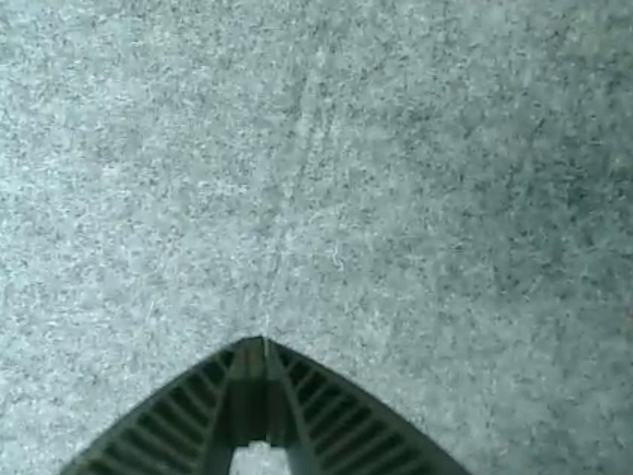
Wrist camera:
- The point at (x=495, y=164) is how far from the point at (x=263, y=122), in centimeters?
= 8.2
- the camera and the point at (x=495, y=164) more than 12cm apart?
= Yes
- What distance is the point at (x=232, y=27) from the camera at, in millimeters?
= 239
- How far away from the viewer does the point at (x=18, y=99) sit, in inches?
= 9.7
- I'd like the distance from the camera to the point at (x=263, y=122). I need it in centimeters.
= 24.0
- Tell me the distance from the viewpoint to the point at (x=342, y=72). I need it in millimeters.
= 237
